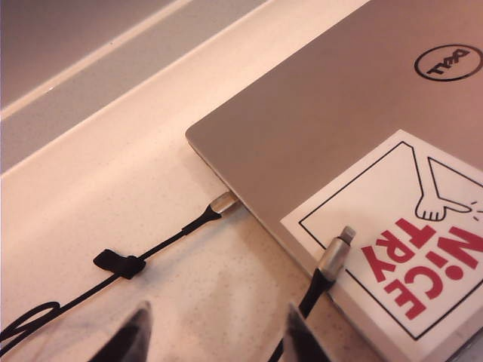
Q1. How far would the fingers have to move in a straight line to touch the silver laptop at (398, 65)? Answer in millimeters. Return JSON.
A1. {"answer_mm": 219}

